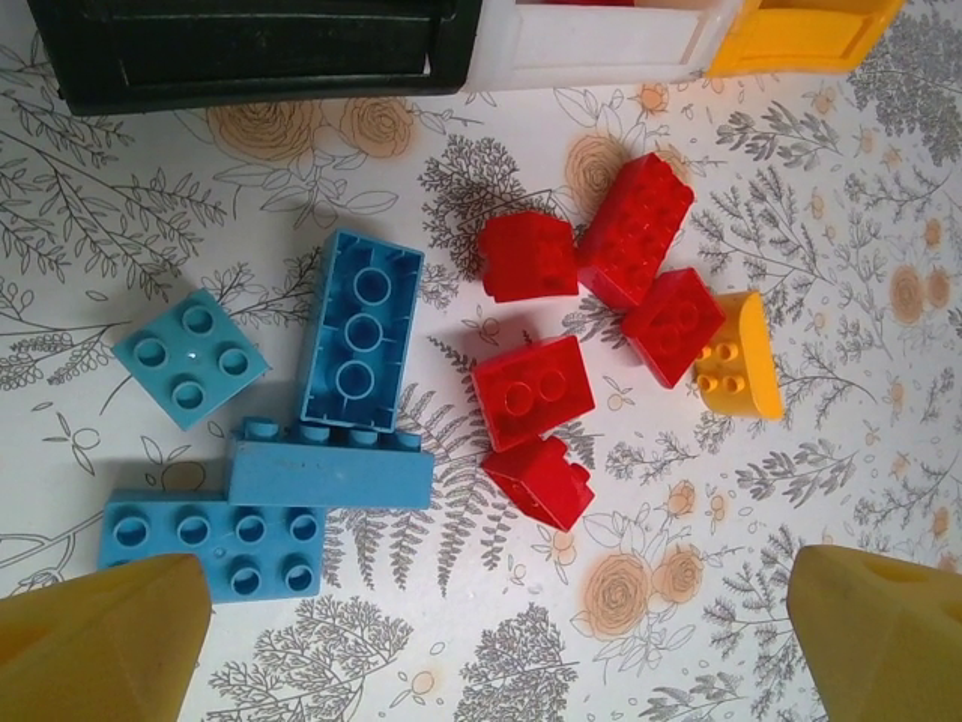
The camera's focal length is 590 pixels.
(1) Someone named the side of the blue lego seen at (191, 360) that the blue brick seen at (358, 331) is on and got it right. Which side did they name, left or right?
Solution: Right.
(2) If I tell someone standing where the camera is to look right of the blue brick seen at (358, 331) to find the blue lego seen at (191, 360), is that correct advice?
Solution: No.
